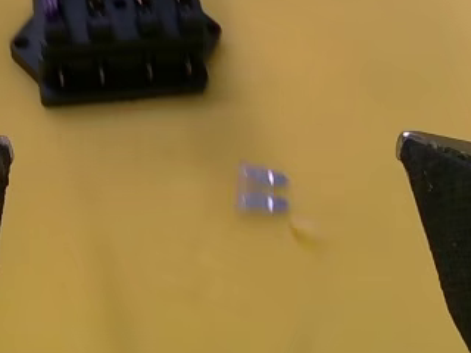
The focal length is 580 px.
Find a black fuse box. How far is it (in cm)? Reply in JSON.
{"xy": [128, 36], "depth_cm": 20.7}
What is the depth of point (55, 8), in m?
0.20
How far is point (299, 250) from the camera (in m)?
0.19
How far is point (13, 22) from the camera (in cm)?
24.3
